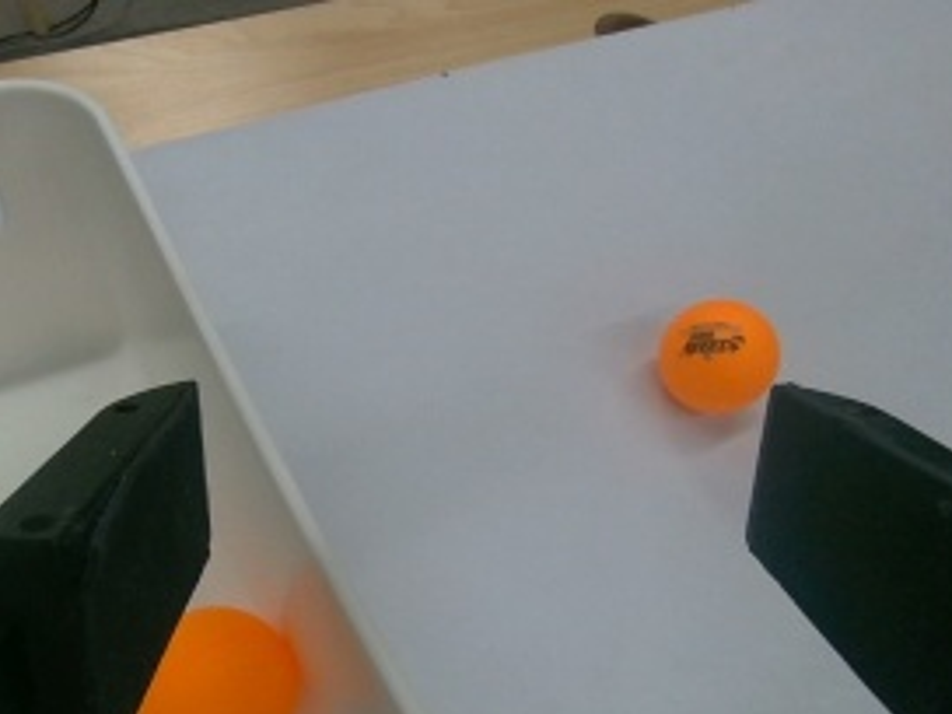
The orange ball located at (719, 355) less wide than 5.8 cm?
yep

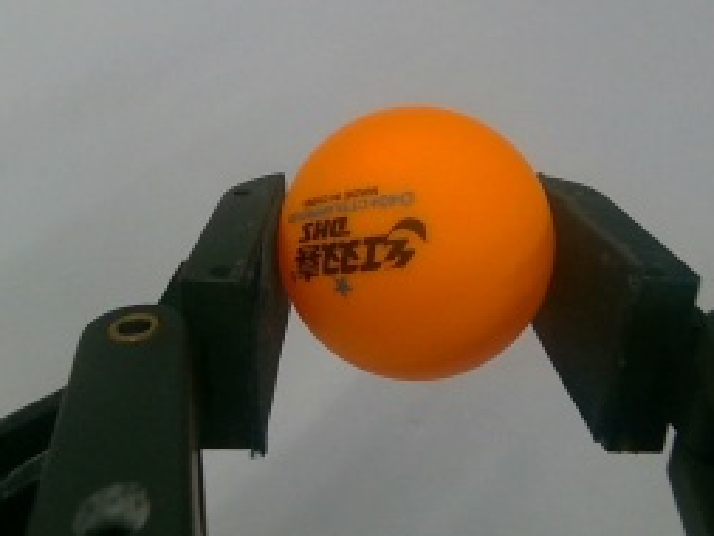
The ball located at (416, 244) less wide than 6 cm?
yep

